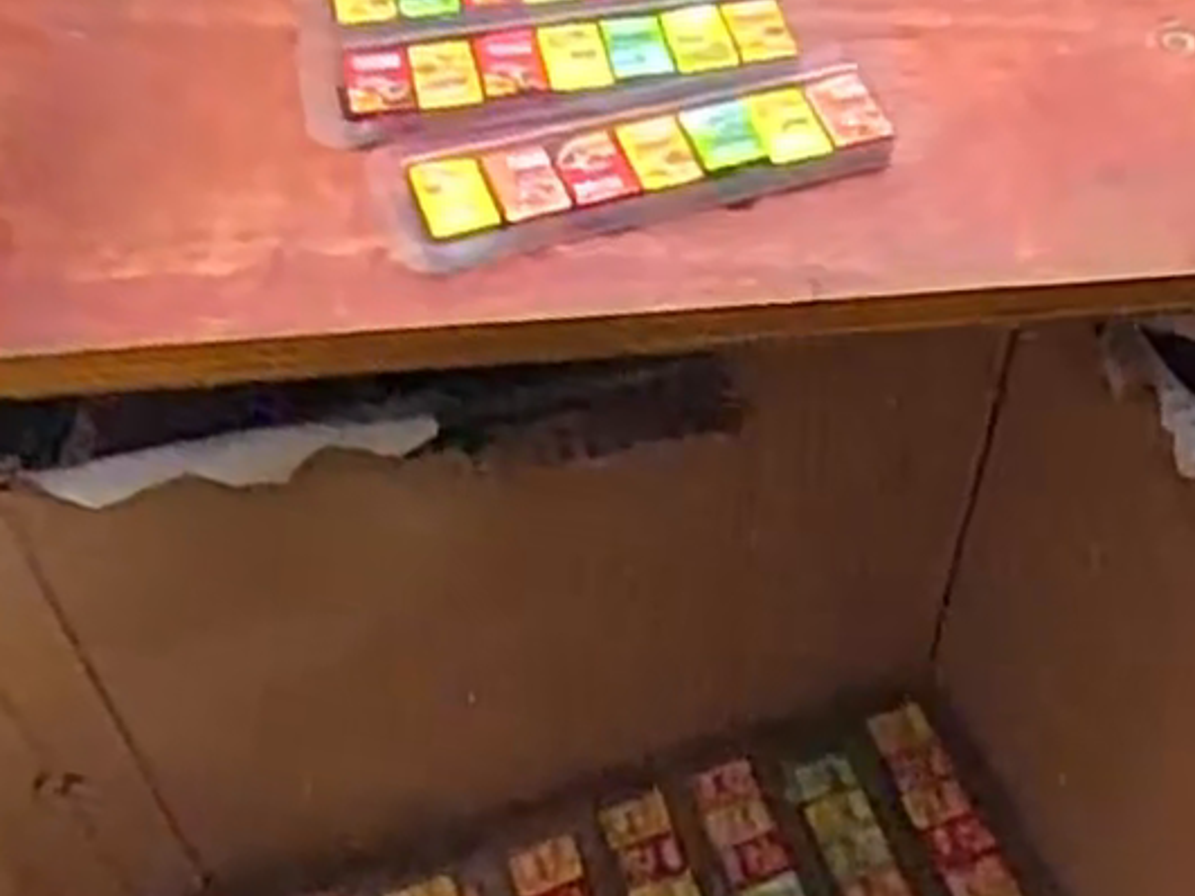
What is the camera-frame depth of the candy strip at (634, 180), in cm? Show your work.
Edge pixels: (387, 227), (885, 111)
True span parallel to the image plane: about 12.8 cm
Span in pixels = sqrt((885 - 387)^2 + (227 - 111)^2) = 511 px
Focal length: about 1530 px
Distance from the camera = focal length * true span / span in pixels = 1530 * 12.8 / 511 = 38.3 cm
